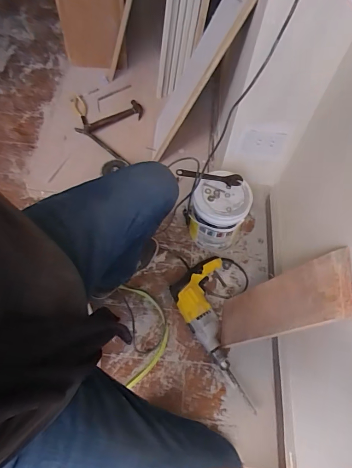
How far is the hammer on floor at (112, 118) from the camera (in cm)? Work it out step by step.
Opposite edges: (89, 132), (141, 105)
Actual span ~ 22.7 cm
Apparent span = sqrt((141 - 89)**2 + (132 - 105)**2) = 59 px
Focal length ~ 360 px
Distance = focal length * actual span / apparent span = 360 * 22.7 / 59 = 138.5 cm
